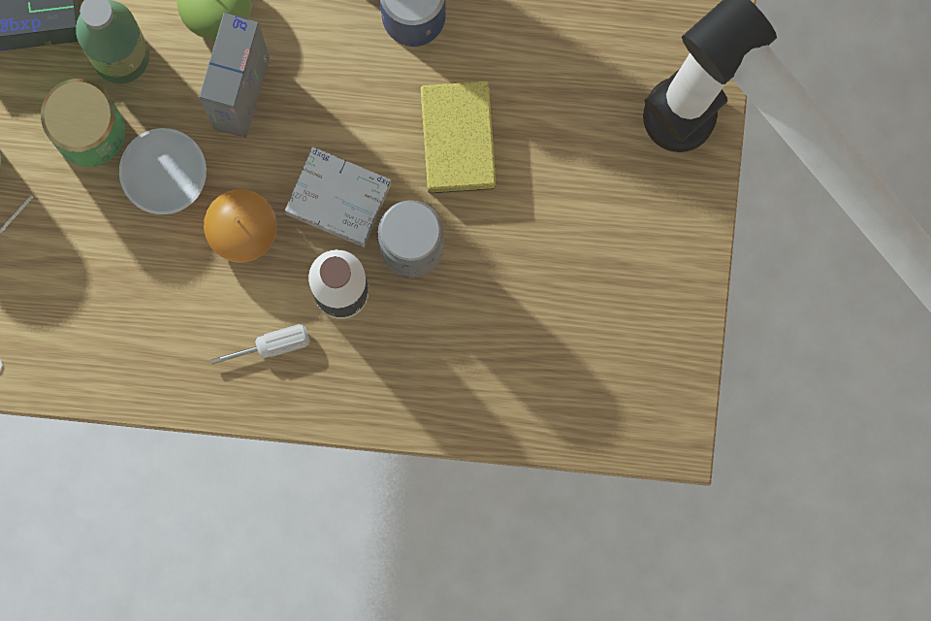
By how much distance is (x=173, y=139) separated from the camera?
326.3 cm

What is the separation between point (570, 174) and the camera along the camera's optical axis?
10.740 ft

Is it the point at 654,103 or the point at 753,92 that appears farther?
the point at 654,103

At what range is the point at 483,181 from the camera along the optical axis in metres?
3.24

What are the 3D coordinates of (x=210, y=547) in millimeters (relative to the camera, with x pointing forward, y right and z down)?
(4101, -328, 306)

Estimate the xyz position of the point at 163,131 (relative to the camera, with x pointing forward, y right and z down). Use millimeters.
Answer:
(3254, -309, -183)

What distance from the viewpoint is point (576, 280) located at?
10.702 ft

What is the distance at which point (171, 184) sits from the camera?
3266 mm

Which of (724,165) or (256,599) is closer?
(724,165)

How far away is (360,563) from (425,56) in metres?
1.01

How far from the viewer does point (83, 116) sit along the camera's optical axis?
124.64 inches

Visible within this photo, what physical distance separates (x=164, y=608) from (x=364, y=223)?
101.8 centimetres

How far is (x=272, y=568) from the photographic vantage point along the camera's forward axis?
409.8cm

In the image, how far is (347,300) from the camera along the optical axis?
3.13 meters

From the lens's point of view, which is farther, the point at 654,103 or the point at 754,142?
the point at 754,142

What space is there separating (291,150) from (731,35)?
657mm

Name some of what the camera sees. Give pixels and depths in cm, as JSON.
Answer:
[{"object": "box", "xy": [235, 75], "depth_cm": 308.9}, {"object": "sponge", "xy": [458, 137], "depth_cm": 324.4}]

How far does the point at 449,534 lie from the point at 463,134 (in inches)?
38.56
